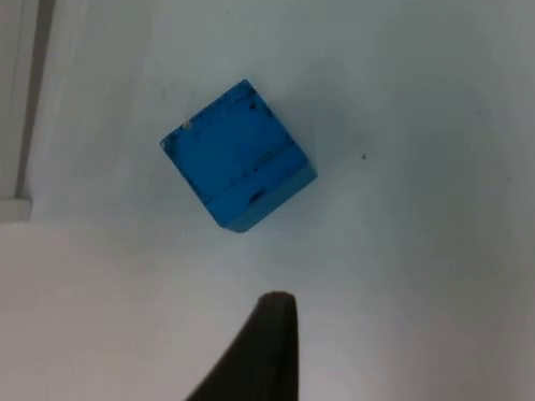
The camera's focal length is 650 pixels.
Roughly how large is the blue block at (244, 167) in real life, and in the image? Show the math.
Real size ≈ 6.0 cm
Opposite edges: (202, 111), (275, 208)
Size in pixels = √((275 − 202)² + (208 − 111)²) = 121 px
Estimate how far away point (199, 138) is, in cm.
29.2
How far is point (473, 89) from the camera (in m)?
0.339
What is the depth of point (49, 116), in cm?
35.2
